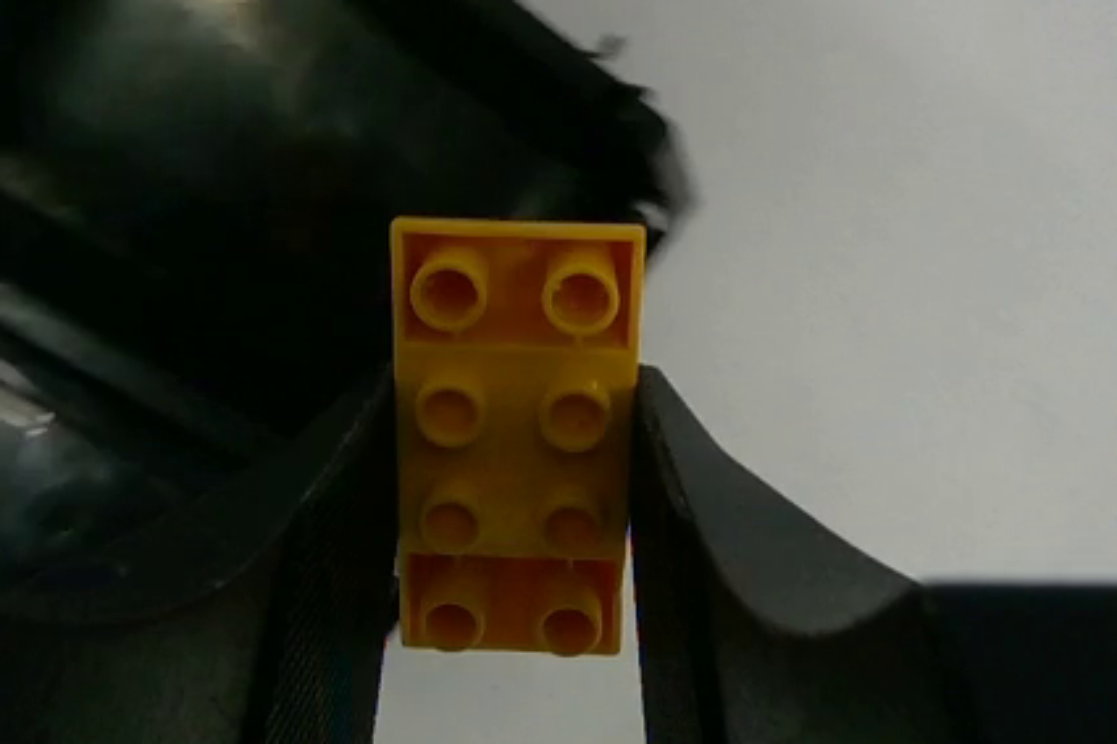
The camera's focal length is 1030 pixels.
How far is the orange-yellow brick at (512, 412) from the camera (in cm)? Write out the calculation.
True size: about 5.9 cm
Edge pixels: (505, 648), (518, 225)
Size in the image = sqrt((518 - 505)^2 + (648 - 225)^2) = 423 px
Depth = focal length * true size / size in the image = 1030 * 5.9 / 423 = 14.4 cm
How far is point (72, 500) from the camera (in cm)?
28.8
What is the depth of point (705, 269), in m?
0.344
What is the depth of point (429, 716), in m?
0.339
